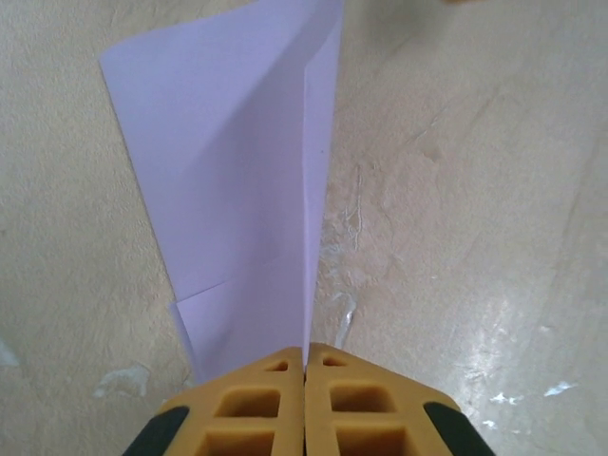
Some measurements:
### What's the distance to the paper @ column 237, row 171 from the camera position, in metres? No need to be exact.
Around 0.13 metres

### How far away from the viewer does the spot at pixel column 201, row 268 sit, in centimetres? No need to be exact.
Around 12 centimetres

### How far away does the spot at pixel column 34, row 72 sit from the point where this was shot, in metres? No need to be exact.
Around 0.14 metres

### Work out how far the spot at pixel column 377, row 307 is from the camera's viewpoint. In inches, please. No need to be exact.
Around 5 inches

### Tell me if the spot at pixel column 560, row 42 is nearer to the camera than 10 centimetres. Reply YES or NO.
NO

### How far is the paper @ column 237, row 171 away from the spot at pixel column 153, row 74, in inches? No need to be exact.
Around 2 inches

